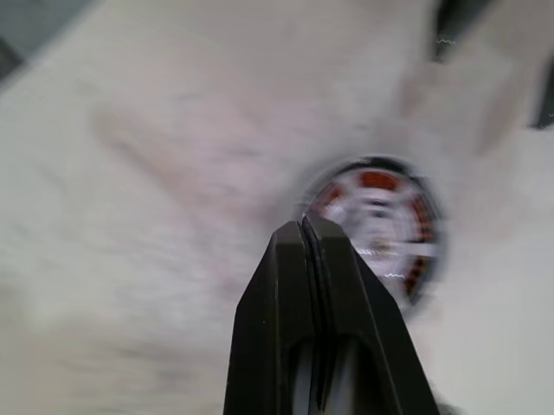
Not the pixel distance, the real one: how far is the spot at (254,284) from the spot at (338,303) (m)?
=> 0.018
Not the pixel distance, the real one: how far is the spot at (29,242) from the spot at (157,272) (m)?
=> 0.060
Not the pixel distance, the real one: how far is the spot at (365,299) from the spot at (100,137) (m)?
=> 0.149
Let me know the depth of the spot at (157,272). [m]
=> 0.178
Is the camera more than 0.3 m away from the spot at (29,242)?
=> No
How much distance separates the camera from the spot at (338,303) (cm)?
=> 6.2
